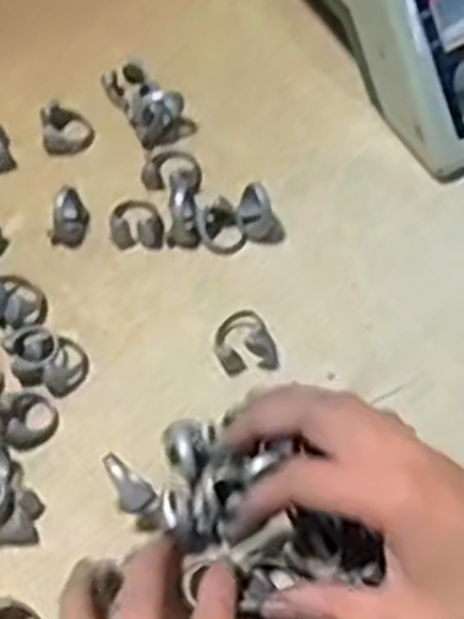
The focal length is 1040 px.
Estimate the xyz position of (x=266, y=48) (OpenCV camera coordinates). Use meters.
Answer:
(0.018, -0.130, 0.537)

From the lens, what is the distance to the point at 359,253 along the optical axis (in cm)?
47.2

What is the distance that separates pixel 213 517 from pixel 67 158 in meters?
0.20

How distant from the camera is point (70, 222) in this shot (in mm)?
475

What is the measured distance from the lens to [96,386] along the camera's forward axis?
0.44 m

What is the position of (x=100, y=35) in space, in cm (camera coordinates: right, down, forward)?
(-6.6, -13.6, 53.9)

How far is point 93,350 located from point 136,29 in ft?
0.59

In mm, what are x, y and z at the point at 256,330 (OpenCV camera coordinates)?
(10, 9, 434)

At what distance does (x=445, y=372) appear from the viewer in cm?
44.0

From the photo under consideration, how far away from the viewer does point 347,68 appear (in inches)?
20.71

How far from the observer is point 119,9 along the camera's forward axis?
54.6cm

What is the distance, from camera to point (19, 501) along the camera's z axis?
1.333 feet

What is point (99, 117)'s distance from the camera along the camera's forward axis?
0.51 metres

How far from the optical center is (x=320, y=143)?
0.50m

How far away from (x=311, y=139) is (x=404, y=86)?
0.168ft
